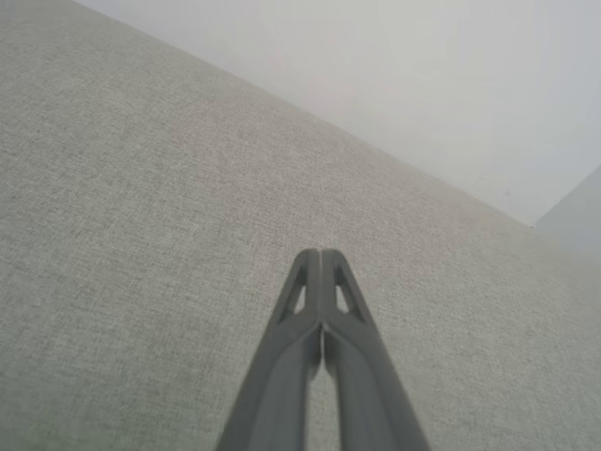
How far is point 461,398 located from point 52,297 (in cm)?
22.6

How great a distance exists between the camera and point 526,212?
0.76 m

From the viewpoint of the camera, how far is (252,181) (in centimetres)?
28.9

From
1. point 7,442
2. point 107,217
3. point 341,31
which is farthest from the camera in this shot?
point 341,31

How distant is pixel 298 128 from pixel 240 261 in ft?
0.59

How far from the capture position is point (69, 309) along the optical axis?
18.7cm

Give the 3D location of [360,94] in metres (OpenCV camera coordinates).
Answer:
(0.099, -0.212, 0.620)

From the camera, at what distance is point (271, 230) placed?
0.860 ft

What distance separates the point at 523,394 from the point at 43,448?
0.869 ft

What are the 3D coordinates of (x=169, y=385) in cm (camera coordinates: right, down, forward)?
(-5.7, 7.1, 18.4)

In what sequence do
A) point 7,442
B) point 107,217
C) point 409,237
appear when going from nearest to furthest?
point 7,442
point 107,217
point 409,237

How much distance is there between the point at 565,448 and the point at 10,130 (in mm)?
395

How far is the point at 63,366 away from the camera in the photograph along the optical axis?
0.570 ft

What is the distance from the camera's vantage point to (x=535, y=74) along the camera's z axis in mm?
570

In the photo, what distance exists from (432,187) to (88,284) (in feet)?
1.03

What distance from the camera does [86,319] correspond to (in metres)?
0.19

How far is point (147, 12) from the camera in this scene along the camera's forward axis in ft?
1.82

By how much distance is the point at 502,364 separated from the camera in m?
0.27

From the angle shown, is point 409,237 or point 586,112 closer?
point 409,237

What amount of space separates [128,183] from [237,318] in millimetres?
108

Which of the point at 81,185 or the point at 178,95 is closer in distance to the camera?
the point at 81,185

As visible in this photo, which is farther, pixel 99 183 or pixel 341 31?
pixel 341 31

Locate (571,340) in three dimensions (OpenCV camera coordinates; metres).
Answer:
(0.224, 0.096, 0.314)
